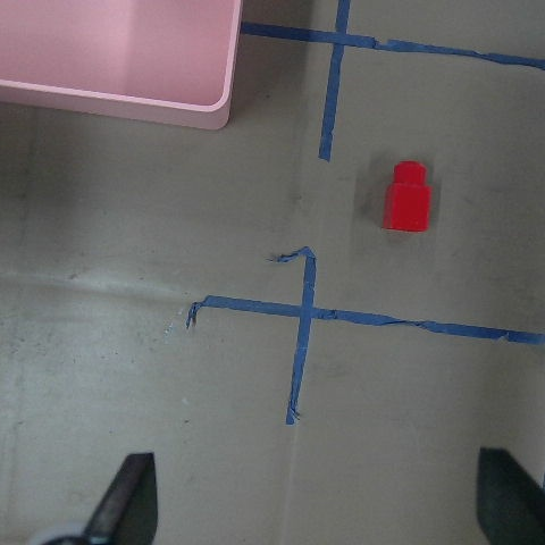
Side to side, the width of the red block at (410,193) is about 0.036 m.
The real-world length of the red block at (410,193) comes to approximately 0.059 m.
